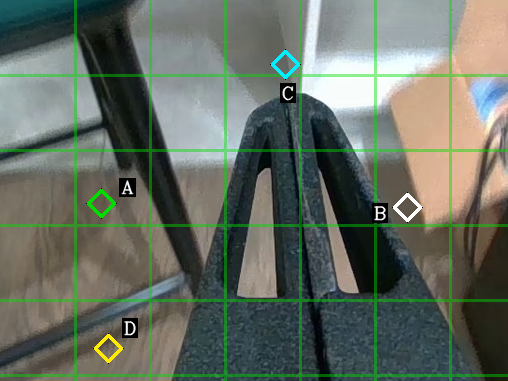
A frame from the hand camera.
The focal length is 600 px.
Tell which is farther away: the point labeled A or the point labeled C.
the point labeled C
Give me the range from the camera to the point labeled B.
1.022 m
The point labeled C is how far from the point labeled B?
0.439 m
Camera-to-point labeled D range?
0.837 m
